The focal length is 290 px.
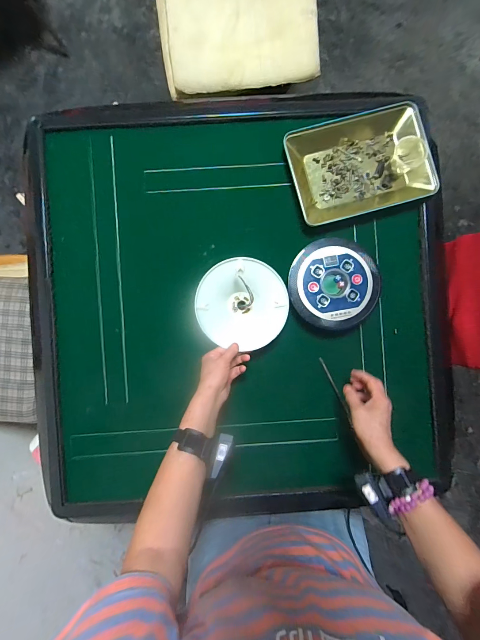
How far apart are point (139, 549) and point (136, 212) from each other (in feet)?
2.018

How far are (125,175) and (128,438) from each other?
23.31 inches

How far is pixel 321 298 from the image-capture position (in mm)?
611

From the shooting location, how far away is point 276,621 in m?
0.265

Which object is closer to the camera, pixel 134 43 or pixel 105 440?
pixel 105 440

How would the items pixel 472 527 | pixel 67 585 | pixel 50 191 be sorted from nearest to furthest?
1. pixel 50 191
2. pixel 67 585
3. pixel 472 527

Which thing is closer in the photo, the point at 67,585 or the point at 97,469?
the point at 97,469

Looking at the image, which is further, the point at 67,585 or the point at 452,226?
the point at 452,226

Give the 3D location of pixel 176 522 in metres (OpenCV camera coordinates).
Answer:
(-0.087, 0.276, 0.394)

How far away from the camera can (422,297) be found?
654 mm

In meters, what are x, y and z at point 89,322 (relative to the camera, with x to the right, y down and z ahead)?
(-0.338, 0.005, 0.648)

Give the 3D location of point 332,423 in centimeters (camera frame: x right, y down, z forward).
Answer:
(21.0, 23.5, 65.5)

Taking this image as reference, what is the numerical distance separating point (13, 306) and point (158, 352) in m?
0.490

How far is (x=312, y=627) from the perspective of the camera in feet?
0.833

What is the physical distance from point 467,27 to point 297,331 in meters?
1.812

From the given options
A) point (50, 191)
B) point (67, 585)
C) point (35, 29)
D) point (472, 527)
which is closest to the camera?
point (50, 191)

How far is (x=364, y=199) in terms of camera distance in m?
0.655

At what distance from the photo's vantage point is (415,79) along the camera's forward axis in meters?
1.315

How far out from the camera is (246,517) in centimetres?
69.2

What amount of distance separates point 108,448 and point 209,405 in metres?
0.303

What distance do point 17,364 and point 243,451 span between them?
681 millimetres

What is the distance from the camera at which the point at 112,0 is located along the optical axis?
1.282 m

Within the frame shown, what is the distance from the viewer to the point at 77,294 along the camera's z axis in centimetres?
64.8
